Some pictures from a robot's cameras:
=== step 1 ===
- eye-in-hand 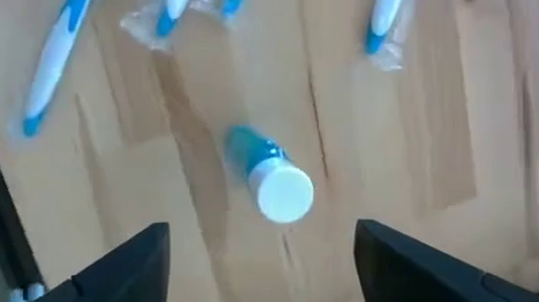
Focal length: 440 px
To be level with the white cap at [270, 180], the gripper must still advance 0.066 m.
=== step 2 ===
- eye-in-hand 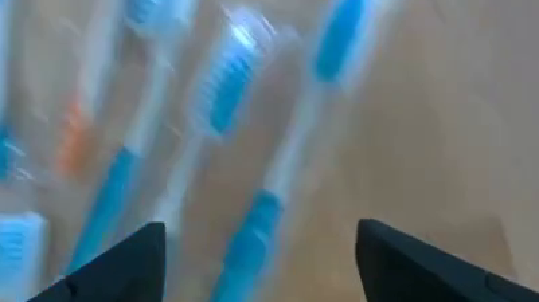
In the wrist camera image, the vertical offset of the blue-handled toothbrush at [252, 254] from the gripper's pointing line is 0.018 m down.
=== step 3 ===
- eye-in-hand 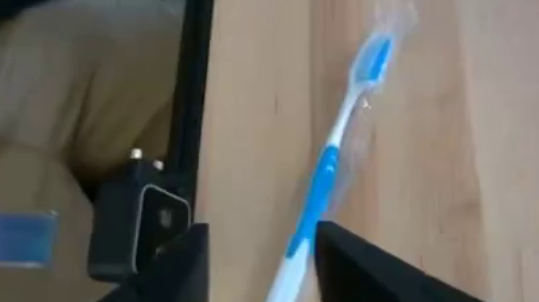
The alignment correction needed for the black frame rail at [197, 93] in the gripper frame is 0.029 m left and 0.007 m up.
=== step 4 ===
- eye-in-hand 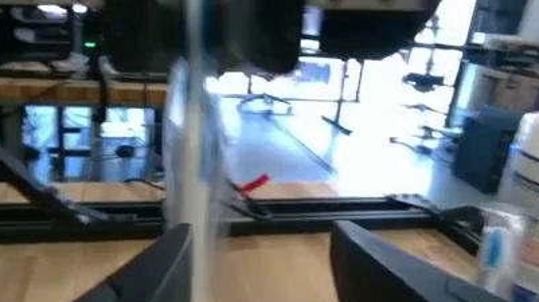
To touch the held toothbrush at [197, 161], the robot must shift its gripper 0.021 m left, 0.008 m up and 0.041 m forward.
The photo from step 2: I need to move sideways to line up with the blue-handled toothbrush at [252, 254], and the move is 0.003 m left.
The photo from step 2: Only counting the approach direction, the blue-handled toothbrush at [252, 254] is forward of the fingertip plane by 0.024 m.
